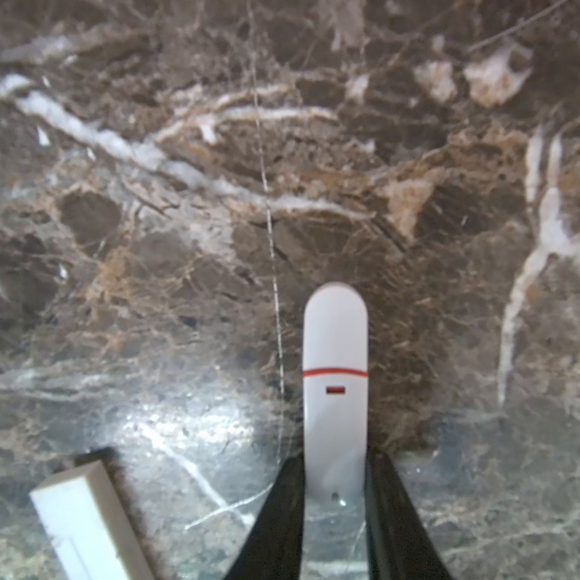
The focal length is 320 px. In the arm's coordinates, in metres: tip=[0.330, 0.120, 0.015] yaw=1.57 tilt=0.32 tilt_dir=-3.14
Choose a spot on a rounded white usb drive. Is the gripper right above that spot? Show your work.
Rounded white usb drive: pixel (335, 379)
Where the gripper would land: (337, 473)
Error right in the picture ≈ 0.000 m
Error up in the picture ≈ 0.029 m
Picture right, in the arm's axes = (cos(yaw), sin(yaw)) = (cos(1.57), sin(1.57)) = (0.001, 1.000)
Picture up, in the arm's axes = (-sin(yaw), cos(yaw)) = (-1.000, 0.001)
Move = error right × picture right + error up × picture up = 0.000 × (0.001, 1.000) + 0.029 × (-1.000, 0.001) = (-0.029, 0.000) m
New position = tip + move = (0.330, 0.120) + (-0.029, 0.000) = (0.301, 0.120) m
Distance to move = √((-0.029)² + 0.000²) = 0.029 m
Lined up (within 0.02 m)? 0.029 ≥ 0.02, so no
